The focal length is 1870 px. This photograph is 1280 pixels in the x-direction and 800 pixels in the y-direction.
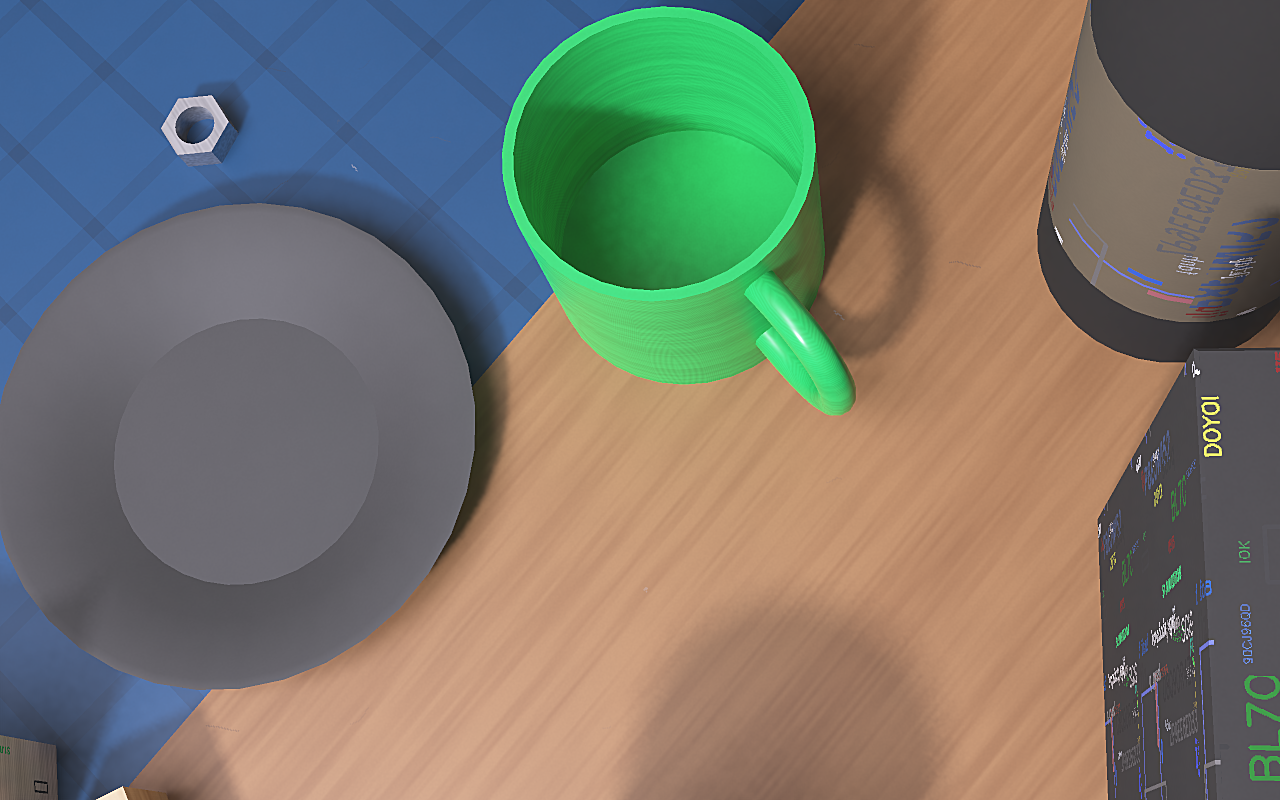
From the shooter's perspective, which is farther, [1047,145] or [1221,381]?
[1047,145]

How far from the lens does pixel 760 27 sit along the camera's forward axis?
0.588 metres

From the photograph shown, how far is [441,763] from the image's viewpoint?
541 millimetres

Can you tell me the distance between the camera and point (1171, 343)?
1.724ft

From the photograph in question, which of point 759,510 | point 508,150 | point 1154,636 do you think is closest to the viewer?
point 1154,636

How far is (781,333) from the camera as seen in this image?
0.489 m

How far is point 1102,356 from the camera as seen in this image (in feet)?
1.794

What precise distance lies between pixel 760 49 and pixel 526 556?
164mm

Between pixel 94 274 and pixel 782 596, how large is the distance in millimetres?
232

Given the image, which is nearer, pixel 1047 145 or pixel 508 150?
pixel 508 150

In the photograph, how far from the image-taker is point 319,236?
0.570 meters

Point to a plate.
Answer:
[234,446]

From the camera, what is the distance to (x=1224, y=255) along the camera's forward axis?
1.486 ft

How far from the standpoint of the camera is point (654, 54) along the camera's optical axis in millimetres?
524

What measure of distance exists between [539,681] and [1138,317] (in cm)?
19.8

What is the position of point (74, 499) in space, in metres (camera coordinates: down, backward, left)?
(0.030, -0.565, 0.170)

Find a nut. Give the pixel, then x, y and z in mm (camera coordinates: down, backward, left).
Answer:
(190,116), at (-91, -599, 144)

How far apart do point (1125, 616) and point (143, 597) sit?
28.1 cm

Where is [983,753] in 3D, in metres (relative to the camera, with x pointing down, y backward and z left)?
(0.099, -0.522, -0.096)
